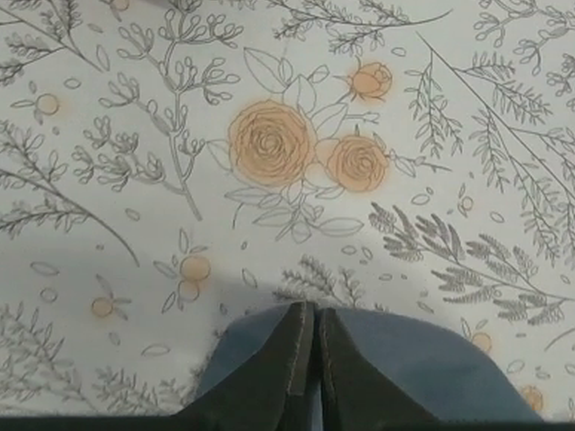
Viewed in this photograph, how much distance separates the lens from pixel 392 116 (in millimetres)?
275

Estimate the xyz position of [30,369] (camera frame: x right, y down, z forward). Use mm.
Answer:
(-108, 65, 246)

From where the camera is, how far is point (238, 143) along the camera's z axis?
0.869ft

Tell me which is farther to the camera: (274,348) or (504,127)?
(504,127)

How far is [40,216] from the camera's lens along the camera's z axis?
252 millimetres

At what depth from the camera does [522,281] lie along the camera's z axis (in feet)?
0.905

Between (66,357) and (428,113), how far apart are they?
0.196m

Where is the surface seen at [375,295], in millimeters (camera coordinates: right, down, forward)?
(41, 37, 267)

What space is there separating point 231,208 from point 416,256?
0.089 m

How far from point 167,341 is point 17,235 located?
0.077 m

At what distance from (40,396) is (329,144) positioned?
166mm

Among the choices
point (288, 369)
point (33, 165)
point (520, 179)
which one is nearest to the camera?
point (288, 369)

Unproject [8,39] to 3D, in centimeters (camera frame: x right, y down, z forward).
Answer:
(-11.9, -7.5, 25.7)

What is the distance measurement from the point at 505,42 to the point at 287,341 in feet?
0.753

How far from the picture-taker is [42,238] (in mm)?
252

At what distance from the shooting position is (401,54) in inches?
10.94

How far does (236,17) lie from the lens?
0.270m

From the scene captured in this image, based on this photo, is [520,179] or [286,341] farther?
[520,179]

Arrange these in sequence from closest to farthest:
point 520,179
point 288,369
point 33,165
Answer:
point 288,369 → point 33,165 → point 520,179

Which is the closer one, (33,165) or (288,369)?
(288,369)

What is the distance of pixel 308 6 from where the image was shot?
0.274 metres

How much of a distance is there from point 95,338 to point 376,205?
0.450ft

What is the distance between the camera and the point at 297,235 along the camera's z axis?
265mm
